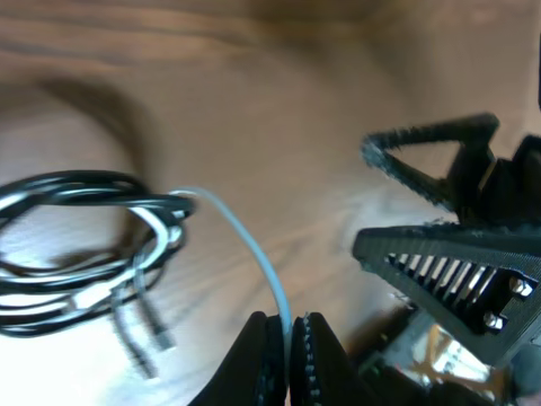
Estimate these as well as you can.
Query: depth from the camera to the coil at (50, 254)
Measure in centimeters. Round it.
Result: 23
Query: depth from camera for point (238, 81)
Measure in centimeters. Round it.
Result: 28
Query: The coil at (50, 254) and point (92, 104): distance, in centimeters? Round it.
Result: 10
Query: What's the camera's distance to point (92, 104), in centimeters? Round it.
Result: 23
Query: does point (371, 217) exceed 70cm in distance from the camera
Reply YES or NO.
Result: NO
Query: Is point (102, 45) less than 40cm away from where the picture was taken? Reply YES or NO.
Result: YES
